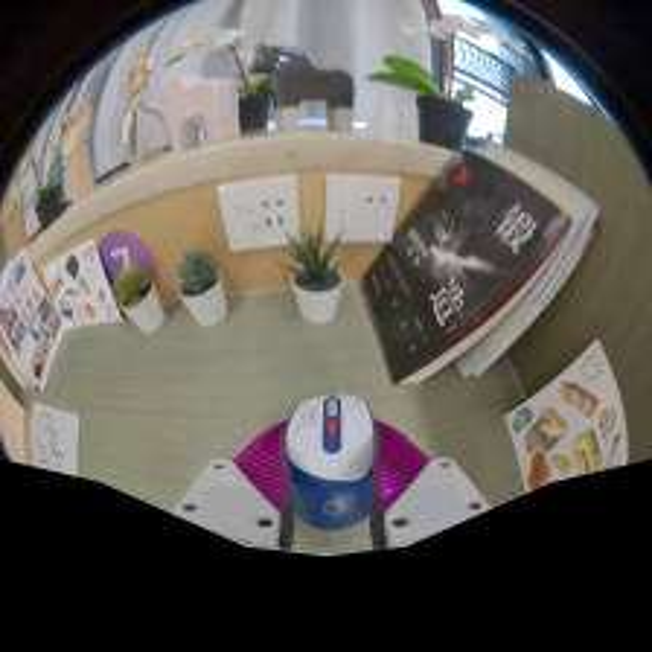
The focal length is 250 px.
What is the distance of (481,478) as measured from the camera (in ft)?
0.616

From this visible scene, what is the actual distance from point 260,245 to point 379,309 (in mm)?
167

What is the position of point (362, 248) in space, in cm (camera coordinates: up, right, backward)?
(10.2, 4.8, -33.0)

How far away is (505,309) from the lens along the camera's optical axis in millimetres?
182

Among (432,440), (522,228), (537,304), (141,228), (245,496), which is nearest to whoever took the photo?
(245,496)

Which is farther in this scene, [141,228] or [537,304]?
[141,228]

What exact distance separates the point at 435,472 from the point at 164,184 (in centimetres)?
34.5

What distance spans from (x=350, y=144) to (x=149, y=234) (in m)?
0.267

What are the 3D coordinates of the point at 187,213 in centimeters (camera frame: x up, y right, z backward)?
(13.3, -16.5, -25.0)

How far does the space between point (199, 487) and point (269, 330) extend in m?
0.246

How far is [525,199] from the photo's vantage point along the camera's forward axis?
0.144 meters

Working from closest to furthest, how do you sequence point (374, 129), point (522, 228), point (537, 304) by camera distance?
point (522, 228) < point (537, 304) < point (374, 129)

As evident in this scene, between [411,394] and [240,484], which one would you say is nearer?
[240,484]

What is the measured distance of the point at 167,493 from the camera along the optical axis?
6.76 inches

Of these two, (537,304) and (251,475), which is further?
(537,304)

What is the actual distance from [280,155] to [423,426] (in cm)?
31.8

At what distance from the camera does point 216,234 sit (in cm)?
27.8

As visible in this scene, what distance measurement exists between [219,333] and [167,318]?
99 millimetres

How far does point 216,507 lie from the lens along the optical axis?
0.213 ft

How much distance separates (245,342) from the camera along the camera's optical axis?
0.982 ft

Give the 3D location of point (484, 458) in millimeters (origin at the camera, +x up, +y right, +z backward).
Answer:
(-142, 168, -202)

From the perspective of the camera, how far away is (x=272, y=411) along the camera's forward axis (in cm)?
24.4

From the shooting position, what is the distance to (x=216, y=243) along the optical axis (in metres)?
0.287
